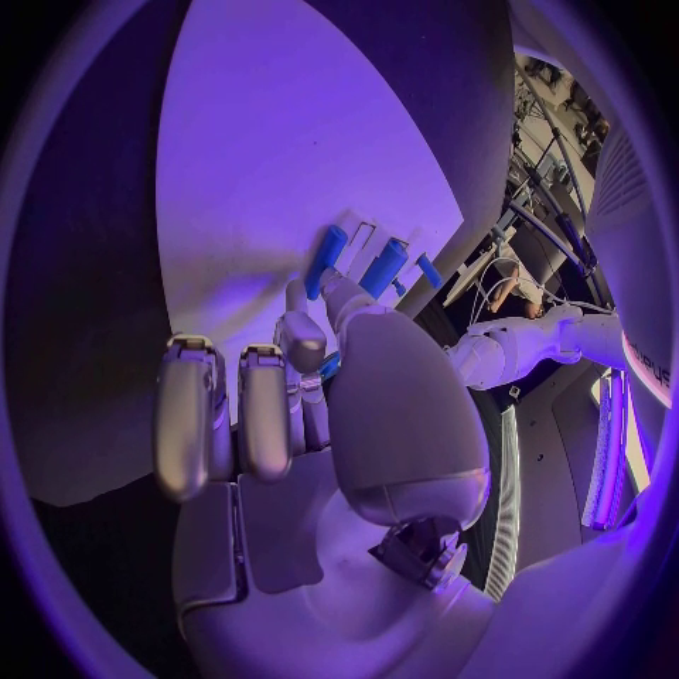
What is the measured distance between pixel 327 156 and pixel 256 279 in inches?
2.86

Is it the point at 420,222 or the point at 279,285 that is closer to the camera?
the point at 279,285

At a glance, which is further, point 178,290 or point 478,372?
point 478,372

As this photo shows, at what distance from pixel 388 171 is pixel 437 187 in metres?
0.087

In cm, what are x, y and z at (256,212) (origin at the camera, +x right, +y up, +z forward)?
(-3.9, 5.0, 8.2)

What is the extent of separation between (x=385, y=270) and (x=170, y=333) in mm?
167

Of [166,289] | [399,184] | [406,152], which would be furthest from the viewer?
[399,184]

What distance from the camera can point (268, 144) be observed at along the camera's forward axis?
0.061 m

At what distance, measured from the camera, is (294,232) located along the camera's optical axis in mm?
106

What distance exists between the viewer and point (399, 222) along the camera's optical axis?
162 millimetres

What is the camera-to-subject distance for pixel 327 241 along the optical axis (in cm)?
11.9

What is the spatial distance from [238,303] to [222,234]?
1.83 inches

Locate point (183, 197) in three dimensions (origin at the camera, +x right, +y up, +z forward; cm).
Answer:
(-6.1, 4.6, 5.4)

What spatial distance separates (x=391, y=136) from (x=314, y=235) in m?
0.072

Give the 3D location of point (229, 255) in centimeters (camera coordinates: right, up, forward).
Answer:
(-5.6, 3.6, 8.9)

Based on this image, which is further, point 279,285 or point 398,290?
point 398,290

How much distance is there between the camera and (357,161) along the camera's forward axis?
0.092 m

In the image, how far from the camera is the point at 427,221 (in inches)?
7.62

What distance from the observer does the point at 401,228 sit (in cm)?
17.1

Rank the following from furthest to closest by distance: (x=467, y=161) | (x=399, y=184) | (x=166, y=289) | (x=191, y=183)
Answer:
(x=467, y=161), (x=399, y=184), (x=166, y=289), (x=191, y=183)

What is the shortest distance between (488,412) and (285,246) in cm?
292.7

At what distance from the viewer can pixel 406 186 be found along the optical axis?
0.424 ft

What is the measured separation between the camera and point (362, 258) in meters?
0.148
